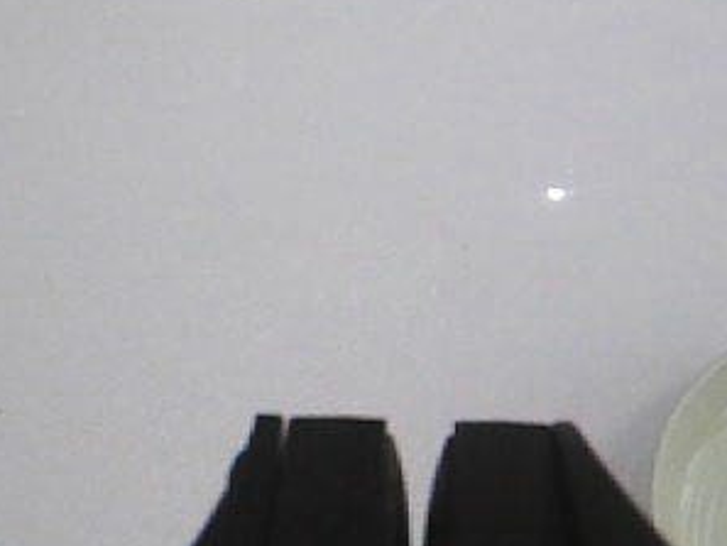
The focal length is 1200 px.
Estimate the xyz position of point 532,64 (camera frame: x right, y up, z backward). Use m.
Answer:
(0.087, 0.107, -0.608)

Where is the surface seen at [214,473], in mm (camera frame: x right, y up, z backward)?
(-50, -67, -408)

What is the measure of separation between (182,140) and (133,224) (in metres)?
0.06

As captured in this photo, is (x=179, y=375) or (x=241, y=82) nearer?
(x=179, y=375)

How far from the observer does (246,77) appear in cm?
60.6

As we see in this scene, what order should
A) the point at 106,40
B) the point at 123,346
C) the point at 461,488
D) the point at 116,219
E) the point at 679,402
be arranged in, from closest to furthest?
the point at 461,488 → the point at 679,402 → the point at 123,346 → the point at 116,219 → the point at 106,40

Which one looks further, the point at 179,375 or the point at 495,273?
the point at 495,273

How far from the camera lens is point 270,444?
10.8 cm

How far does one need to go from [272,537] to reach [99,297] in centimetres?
39.6

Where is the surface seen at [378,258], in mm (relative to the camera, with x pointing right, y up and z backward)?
(6, 6, -492)

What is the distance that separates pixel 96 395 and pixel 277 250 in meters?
0.10

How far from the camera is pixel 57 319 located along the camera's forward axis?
46.9cm

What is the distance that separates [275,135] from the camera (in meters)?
0.56

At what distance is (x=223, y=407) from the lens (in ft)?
1.41

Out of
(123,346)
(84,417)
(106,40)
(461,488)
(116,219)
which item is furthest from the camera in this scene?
(106,40)

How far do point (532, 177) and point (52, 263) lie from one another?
0.684 feet

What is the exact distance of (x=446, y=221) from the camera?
1.669 ft

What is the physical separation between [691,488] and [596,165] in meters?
0.20

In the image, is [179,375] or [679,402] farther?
[179,375]

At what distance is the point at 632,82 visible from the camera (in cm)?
59.4

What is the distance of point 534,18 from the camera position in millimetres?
646

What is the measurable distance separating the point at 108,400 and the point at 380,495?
1.142 feet

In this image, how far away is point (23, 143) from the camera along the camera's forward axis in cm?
56.3
